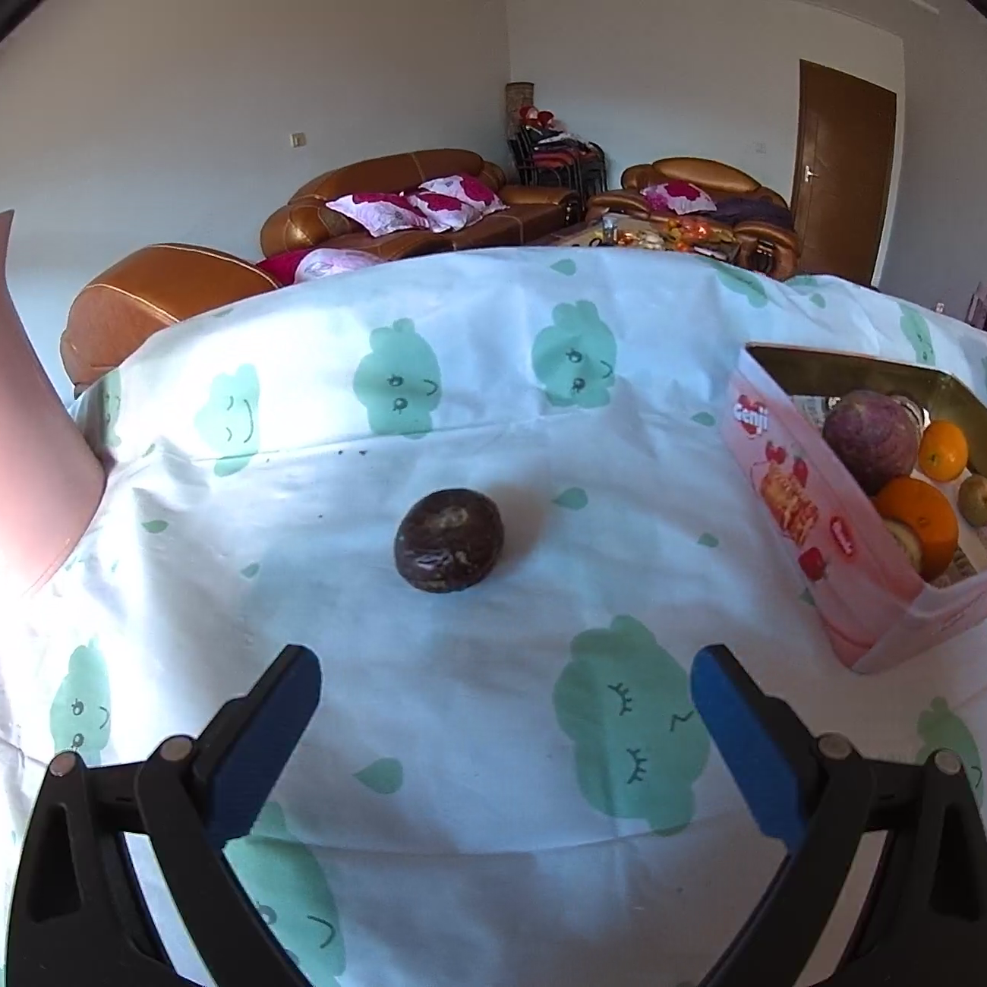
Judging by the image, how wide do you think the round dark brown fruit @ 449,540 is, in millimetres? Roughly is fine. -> 37 millimetres
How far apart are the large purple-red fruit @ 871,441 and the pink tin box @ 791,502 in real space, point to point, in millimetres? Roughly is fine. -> 53 millimetres
